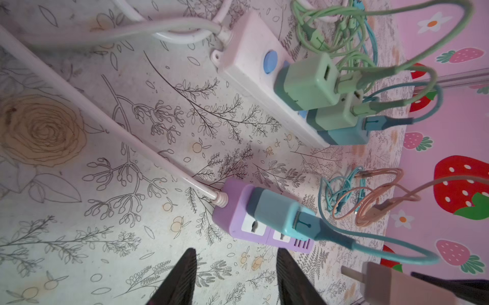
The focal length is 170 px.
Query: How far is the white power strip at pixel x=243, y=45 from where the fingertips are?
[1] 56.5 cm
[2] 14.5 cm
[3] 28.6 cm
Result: [2]
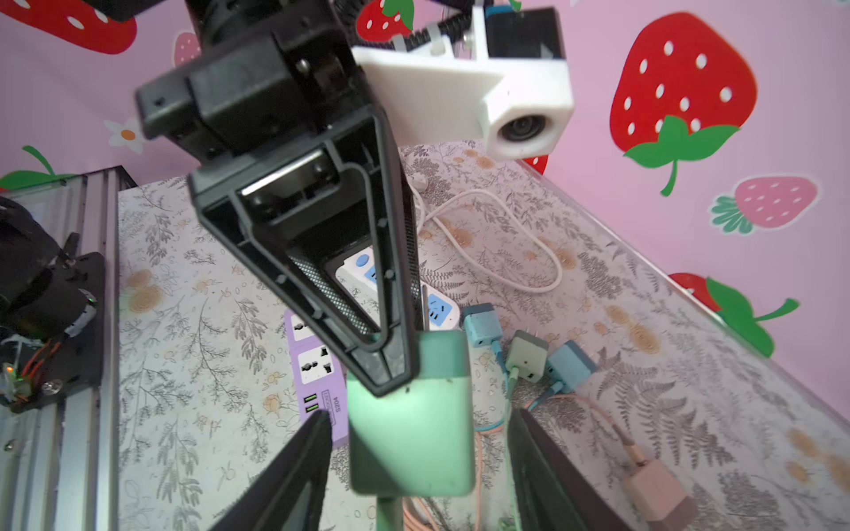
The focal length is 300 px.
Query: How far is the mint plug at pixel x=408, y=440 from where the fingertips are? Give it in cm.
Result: 0.8 cm
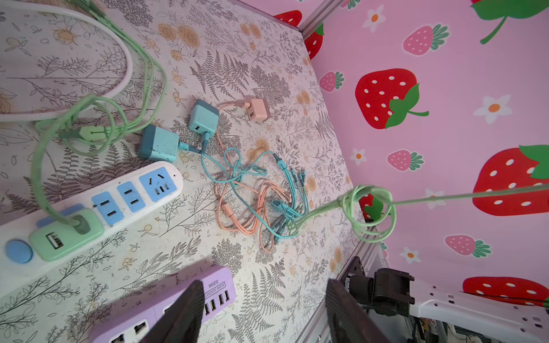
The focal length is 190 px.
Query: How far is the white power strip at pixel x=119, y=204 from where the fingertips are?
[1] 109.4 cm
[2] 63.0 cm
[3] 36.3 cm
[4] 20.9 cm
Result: [4]
